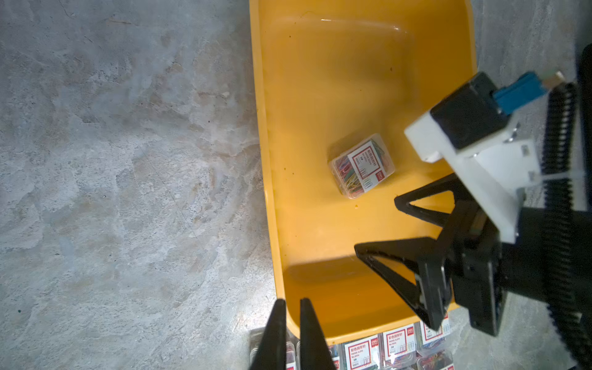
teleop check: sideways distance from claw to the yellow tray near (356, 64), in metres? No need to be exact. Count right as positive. 0.09
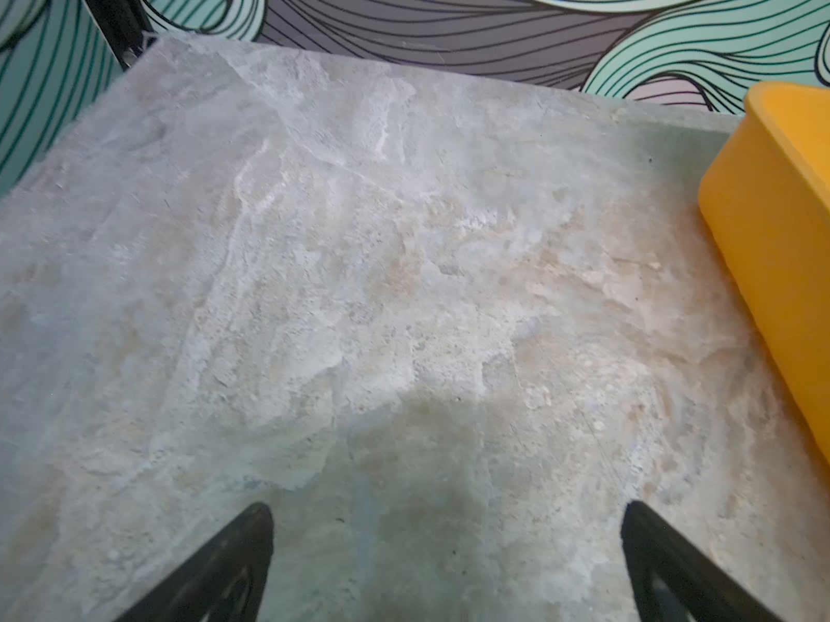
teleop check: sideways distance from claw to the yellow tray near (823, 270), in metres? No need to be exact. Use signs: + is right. 0.18
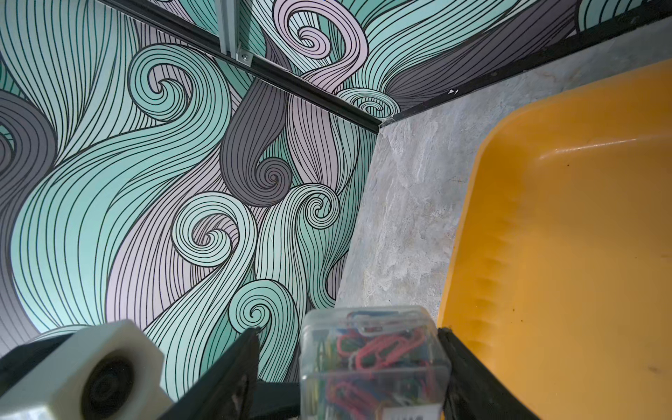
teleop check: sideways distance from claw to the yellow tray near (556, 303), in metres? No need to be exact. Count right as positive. 0.20
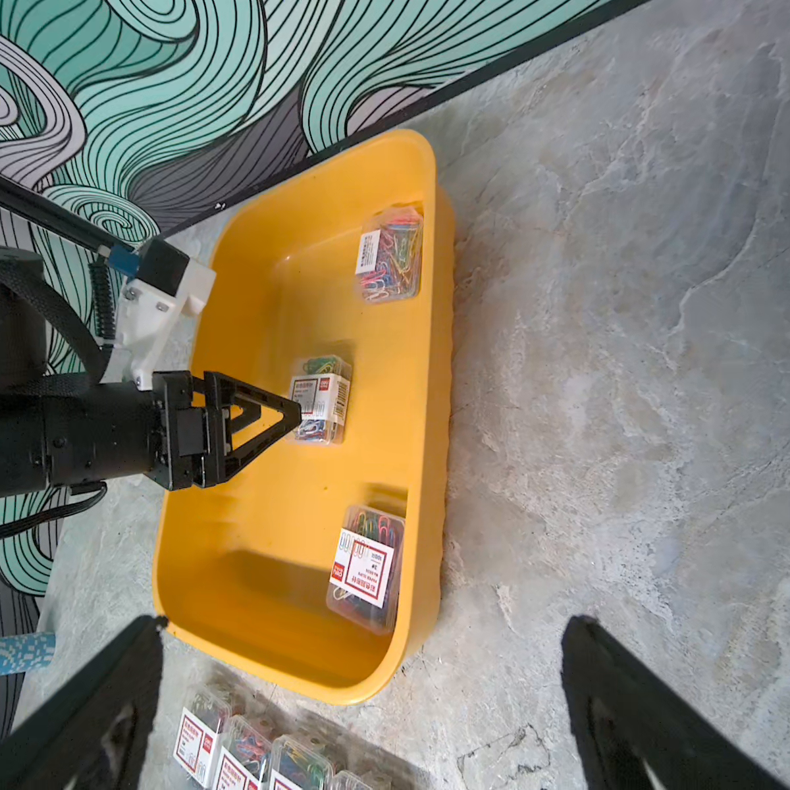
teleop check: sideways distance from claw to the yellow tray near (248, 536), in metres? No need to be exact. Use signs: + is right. -0.10
